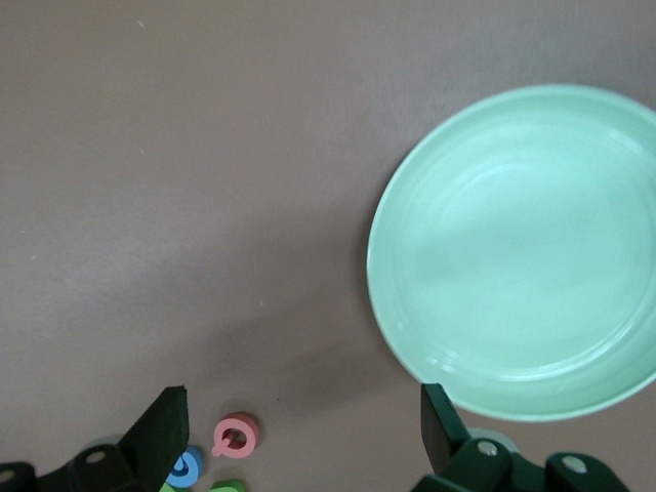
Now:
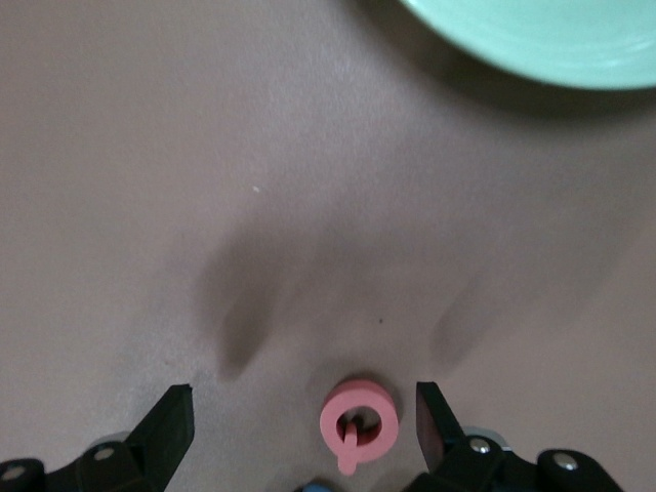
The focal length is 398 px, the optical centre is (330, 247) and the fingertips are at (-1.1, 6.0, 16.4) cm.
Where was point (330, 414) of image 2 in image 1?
[224, 424]
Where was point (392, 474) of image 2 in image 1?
[235, 468]
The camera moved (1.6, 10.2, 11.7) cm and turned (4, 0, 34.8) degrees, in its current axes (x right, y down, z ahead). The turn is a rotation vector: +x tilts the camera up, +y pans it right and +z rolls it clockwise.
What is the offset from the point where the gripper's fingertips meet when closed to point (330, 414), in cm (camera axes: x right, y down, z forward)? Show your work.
In image 1: (224, 424)
Lens distortion: small
Corrected for the turn = (224, 424) rotated by (-4, 0, -34.8) degrees = (353, 487)
Parallax in y = 487 - 414 = 73 px
Pixels from centre = 487 - 247 = 240 px
Depth = (focal length · move down - pixels from centre · move ahead) / parallax = (398 · 10.2 - 240 · 11.7) / 73 = (4059.6 - 2808) / 73 = 1251.6 / 73 = 17.1 cm
Right of the camera = (x - centre x) · depth / focal length = (330 - 330) · 17.1 / 398 = 0.0 cm
Down from the camera = (y - centre y) · depth / focal length = (414 - 247) · 17.1 / 398 = 7.2 cm
From the fingertips = (right, down, depth) - fingertips = (0.0, 7.2, 17.1) - (-1.1, 6.0, 16.4) = (1.1, 1.2, 0.7) cm
Would the fingertips close on that exact spot? maybe
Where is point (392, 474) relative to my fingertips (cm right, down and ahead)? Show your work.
In image 1: (235, 468)
Lens distortion: too large to triangulate
Depth by eye ≈ 17.5 cm
Right of the camera = (x - centre x) · depth / focal length = (392 - 330) · 17.5 / 398 = 2.7 cm
Down from the camera = (y - centre y) · depth / focal length = (474 - 247) · 17.5 / 398 = 10.0 cm
From the fingertips = (right, down, depth) - fingertips = (2.7, 10.0, 17.5) - (-1.1, 6.0, 16.4) = (3.8, 4.0, 1.1) cm
Would the fingertips close on that exact spot? no
